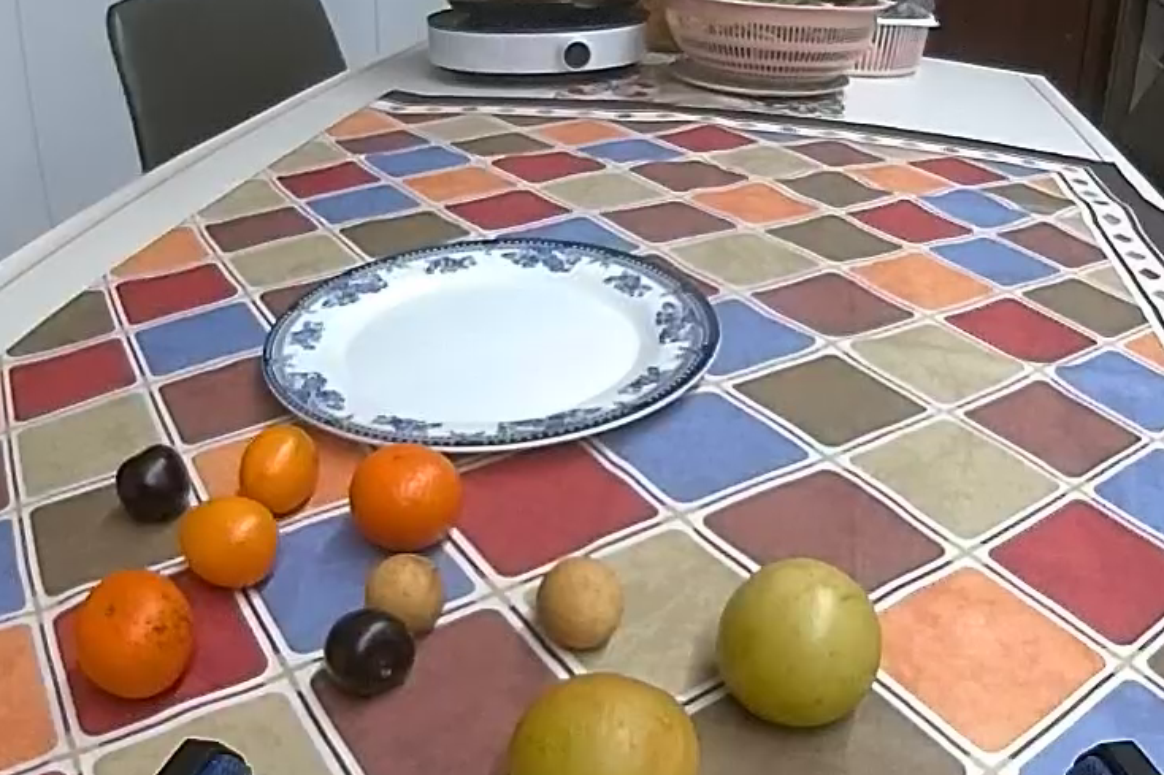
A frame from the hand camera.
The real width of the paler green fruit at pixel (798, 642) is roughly 4.5 centimeters.
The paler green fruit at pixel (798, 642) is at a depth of 26.0 centimeters.
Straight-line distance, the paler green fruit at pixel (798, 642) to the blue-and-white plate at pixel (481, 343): 26.3 centimeters.
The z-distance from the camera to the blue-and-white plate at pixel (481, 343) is 46.7 centimeters.
